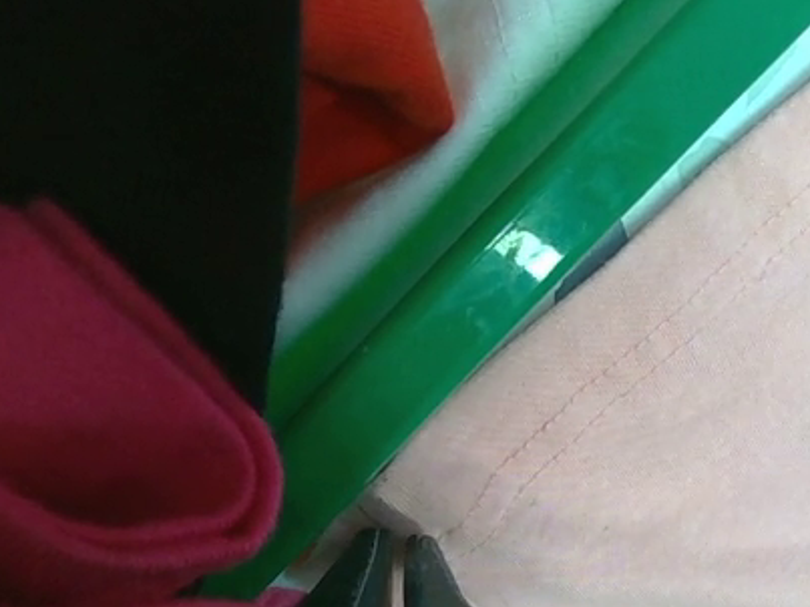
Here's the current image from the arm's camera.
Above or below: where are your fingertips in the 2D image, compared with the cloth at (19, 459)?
below
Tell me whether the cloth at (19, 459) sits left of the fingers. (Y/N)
Y
